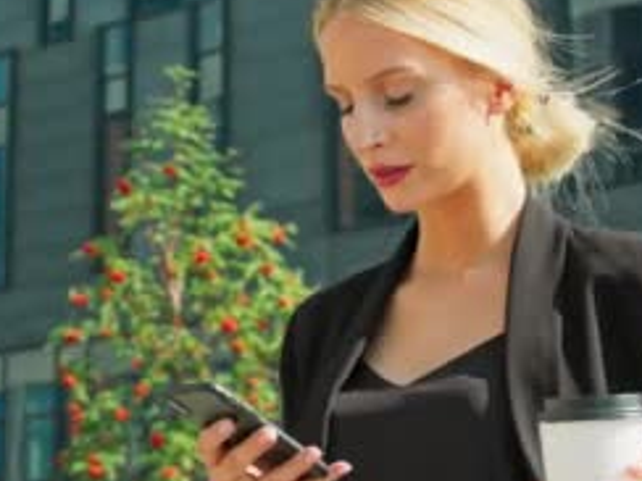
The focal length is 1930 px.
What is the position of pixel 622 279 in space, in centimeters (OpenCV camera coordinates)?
(36, 5, 233)

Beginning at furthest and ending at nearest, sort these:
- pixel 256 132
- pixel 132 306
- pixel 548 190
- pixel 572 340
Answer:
1. pixel 256 132
2. pixel 132 306
3. pixel 548 190
4. pixel 572 340

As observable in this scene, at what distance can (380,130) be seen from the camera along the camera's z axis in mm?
2385

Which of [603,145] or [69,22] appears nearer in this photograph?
[603,145]

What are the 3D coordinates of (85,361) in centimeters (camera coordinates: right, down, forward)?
(-156, 80, 1270)

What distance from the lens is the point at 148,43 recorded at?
95.7 ft

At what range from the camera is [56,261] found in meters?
29.3

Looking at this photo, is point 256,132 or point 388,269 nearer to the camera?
point 388,269

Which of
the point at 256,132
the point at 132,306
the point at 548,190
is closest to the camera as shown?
the point at 548,190

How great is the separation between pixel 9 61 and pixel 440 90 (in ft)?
95.1

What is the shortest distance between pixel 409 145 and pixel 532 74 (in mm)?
204

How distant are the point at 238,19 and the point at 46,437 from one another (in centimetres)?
727

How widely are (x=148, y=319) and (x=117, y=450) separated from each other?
915 millimetres

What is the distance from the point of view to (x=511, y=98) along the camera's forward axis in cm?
247

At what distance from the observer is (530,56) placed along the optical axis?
2.46 m

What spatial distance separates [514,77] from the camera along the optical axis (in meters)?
2.43

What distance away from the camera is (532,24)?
2.50 metres

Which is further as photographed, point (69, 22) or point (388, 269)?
point (69, 22)

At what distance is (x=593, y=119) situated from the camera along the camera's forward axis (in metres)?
2.64

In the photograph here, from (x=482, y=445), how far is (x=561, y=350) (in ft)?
0.48

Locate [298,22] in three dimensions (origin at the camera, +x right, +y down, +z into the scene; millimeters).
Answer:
(-318, -3065, 27166)

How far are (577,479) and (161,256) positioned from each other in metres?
11.1

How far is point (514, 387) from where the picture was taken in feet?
7.45
